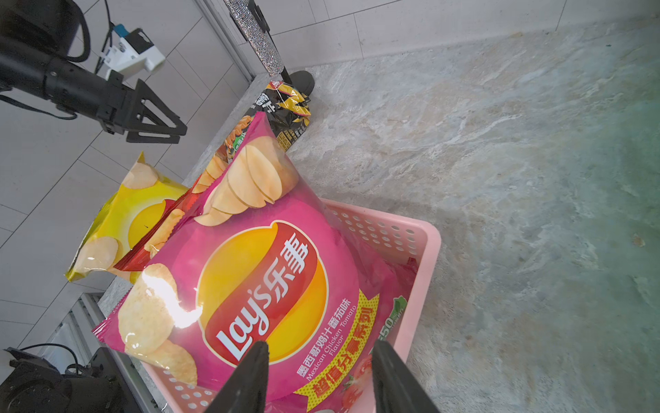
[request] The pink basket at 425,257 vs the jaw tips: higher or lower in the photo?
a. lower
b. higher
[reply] b
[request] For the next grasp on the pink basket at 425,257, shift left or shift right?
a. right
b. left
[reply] a
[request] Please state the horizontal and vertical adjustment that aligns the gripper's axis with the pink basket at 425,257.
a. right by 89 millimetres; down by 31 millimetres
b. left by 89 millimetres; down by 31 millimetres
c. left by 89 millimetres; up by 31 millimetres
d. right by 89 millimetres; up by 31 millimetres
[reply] a
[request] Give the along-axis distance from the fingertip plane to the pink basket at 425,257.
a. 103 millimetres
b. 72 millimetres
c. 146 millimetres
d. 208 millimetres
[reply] a
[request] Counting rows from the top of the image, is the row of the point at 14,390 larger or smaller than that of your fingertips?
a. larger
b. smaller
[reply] a
